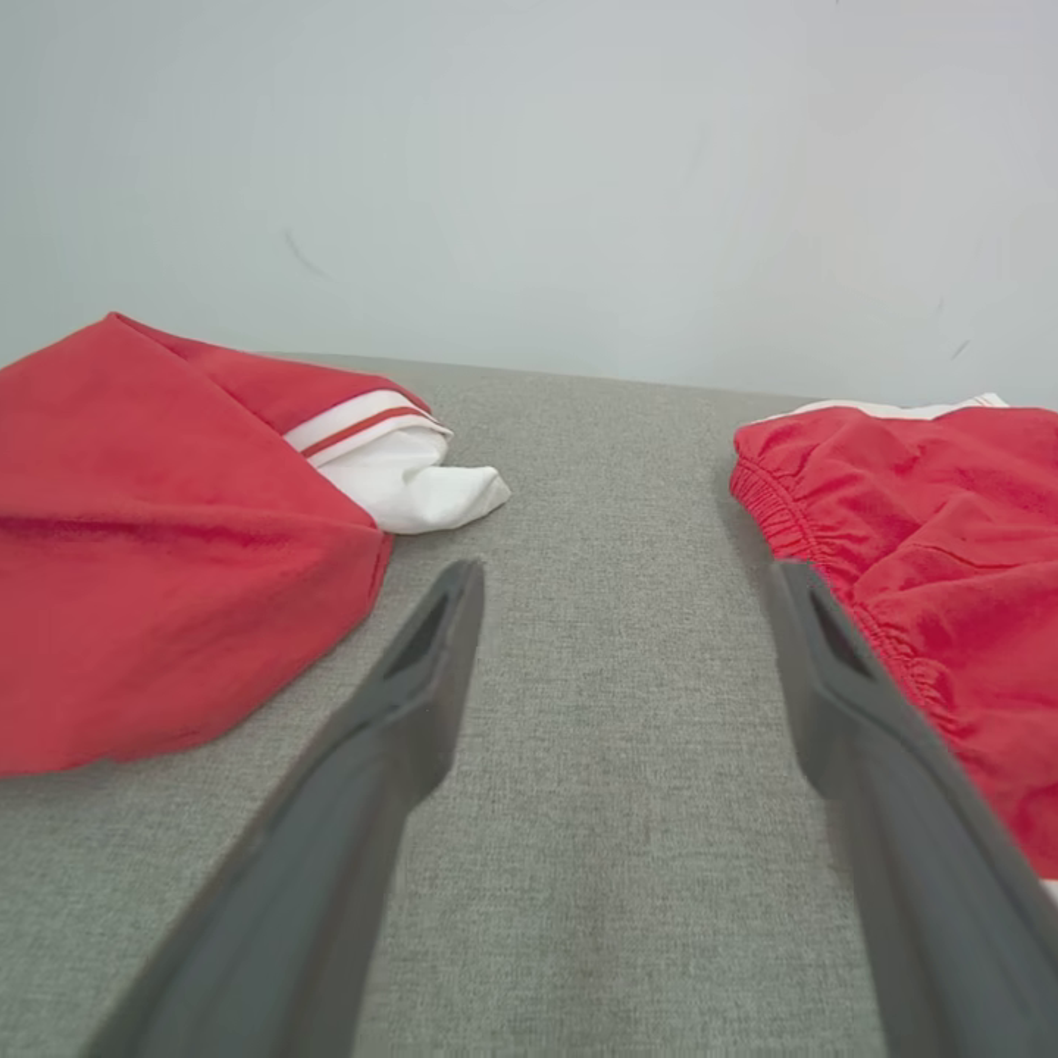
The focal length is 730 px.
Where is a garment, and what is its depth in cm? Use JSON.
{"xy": [93, 541], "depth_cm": 19.4}
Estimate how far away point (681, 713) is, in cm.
22.9
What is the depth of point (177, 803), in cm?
19.4
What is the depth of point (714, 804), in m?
0.208
